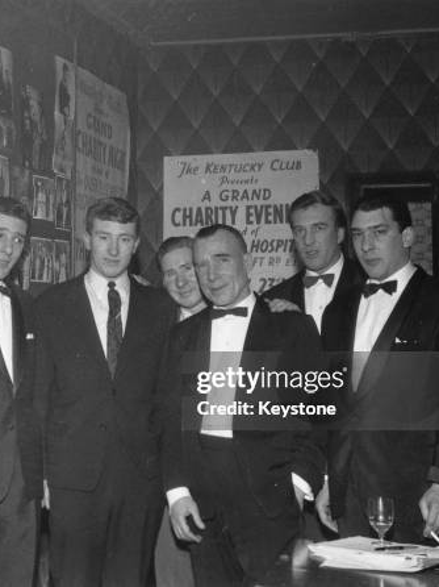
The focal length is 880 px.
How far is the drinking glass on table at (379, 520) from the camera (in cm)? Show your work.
Endpoints: (378, 496), (383, 544)
True span ≈ 11.7 cm
Span in the image = √((383 - 378)² + (544 - 496)²) = 48 px
Distance from the camera = focal length · true span / span in the image = 880 · 11.7 / 48 = 214.5 cm
